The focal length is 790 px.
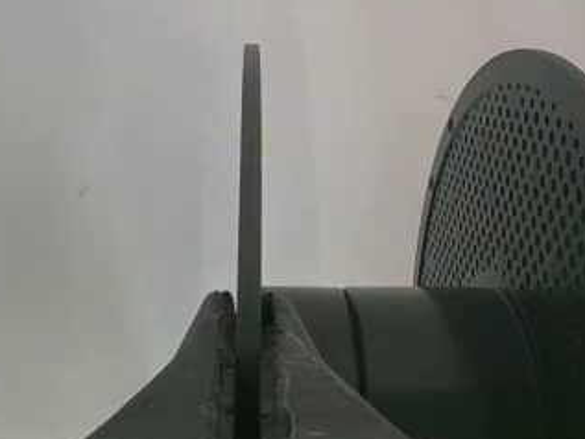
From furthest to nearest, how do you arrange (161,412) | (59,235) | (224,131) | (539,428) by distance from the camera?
(224,131), (59,235), (539,428), (161,412)

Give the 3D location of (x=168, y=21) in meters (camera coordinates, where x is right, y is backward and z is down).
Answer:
(-0.073, -0.460, -0.116)

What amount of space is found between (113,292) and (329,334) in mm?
260

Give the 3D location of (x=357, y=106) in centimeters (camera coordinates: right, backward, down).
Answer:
(3.7, -47.0, -6.7)

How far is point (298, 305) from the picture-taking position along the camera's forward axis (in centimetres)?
16.8

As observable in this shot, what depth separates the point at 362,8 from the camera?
1.627 ft

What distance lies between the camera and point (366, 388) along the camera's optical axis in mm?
152

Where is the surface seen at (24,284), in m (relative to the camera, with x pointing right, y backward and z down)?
(-0.134, -0.390, 0.033)

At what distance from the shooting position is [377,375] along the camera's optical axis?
0.154 metres

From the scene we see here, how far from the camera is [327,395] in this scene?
0.316 ft

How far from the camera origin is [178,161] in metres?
0.432

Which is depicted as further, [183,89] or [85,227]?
[183,89]

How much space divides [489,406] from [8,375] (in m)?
0.284

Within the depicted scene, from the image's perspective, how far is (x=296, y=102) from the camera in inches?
18.17

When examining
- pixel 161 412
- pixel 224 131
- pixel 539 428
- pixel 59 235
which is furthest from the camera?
pixel 224 131

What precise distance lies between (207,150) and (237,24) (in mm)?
85

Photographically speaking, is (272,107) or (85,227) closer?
(85,227)

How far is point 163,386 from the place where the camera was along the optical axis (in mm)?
99

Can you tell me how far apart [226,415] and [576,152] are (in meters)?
0.092

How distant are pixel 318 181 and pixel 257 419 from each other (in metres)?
0.361

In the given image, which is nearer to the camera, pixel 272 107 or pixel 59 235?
pixel 59 235

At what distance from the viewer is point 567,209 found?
0.496 ft

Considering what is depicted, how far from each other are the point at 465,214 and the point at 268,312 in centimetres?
8.5
